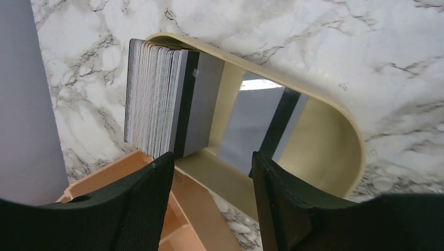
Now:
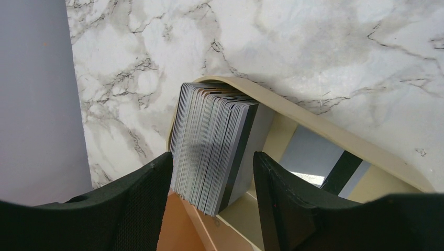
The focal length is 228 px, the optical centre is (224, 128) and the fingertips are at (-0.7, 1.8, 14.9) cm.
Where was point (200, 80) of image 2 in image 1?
[149, 38]
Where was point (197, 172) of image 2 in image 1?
[150, 121]
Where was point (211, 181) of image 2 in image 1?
[162, 126]
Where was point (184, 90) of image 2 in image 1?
[132, 46]
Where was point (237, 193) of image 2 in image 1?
[193, 146]
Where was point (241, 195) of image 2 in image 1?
[198, 149]
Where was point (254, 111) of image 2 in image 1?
[196, 57]
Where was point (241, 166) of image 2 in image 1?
[191, 113]
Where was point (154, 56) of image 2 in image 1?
[115, 32]
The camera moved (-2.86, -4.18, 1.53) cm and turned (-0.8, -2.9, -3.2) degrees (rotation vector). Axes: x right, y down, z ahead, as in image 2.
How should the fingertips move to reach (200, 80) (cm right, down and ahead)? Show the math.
In image 1: (149, 38)
Lens distortion: small
With the camera's turn undone = (149, 38) rotated by (0.8, 2.9, 3.2) degrees = (166, 32)
Disparity in y = 32 - 80 = -48 px
Pixels from centre = 32 - 128 = -96 px
Depth = (focal length * move down - pixels from centre * move ahead) / disparity = (228 * (-4.18) - (-96) * 1.53) / (-48) = (-953.04 - (-146.88)) / (-48) = -806.16 / (-48) = 16.8 cm
Right of the camera = (x - centre x) * depth / focal length = (200 - 224) * 16.8 / 228 = -1.8 cm
Down from the camera = (y - centre y) * depth / focal length = (80 - 128) * 16.8 / 228 = -3.5 cm
From the fingertips = (right, down, depth) - fingertips = (-1.8, -3.5, 16.8) - (-0.7, 1.8, 14.9) = (-1.1, -5.3, 1.9) cm
Between the fingers? no
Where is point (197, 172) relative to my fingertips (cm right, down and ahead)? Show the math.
In image 1: (150, 121)
Lens distortion: small
With the camera's turn undone = (150, 121) rotated by (0.8, 2.9, 3.2) degrees = (163, 114)
Disparity in y = 114 - 172 = -58 px
Pixels from centre = 114 - 128 = -14 px
Depth = (focal length * move down - pixels from centre * move ahead) / disparity = (228 * (-4.18) - (-14) * 1.53) / (-58) = (-953.04 - (-21.42)) / (-58) = -931.62 / (-58) = 16.1 cm
Right of the camera = (x - centre x) * depth / focal length = (197 - 224) * 16.1 / 228 = -1.9 cm
Down from the camera = (y - centre y) * depth / focal length = (172 - 128) * 16.1 / 228 = 3.1 cm
From the fingertips = (right, down, depth) - fingertips = (-1.9, 3.1, 16.1) - (-0.7, 1.8, 14.9) = (-1.2, 1.3, 1.2) cm
Between the fingers? maybe
